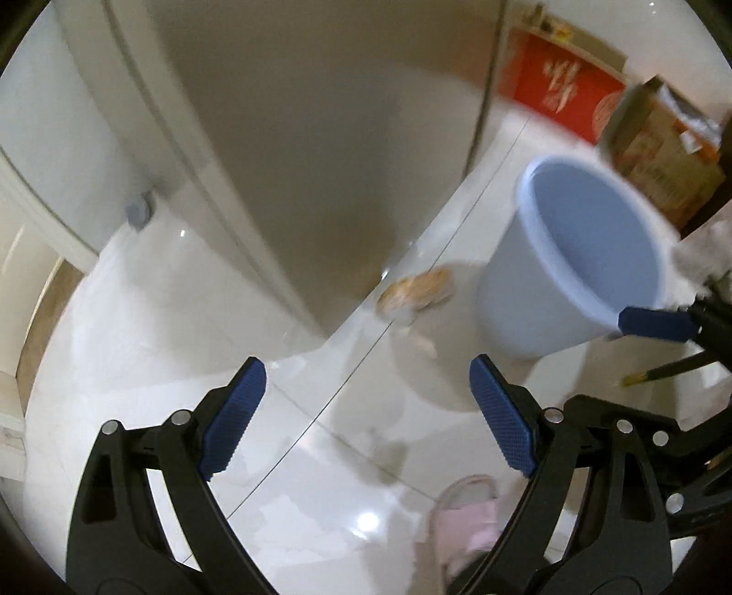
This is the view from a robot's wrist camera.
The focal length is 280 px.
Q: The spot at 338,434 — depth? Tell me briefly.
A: It's about 0.396 m away.
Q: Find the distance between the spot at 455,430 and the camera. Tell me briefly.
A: I'd say 0.393 m.
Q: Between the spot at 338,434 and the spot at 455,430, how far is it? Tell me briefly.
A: Best guess: 0.187 m.
